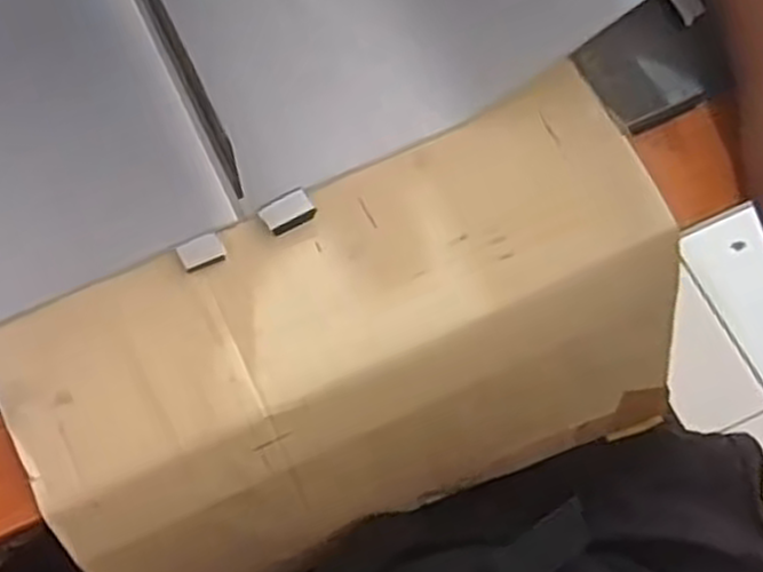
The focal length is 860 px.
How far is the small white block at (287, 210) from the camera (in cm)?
38.5
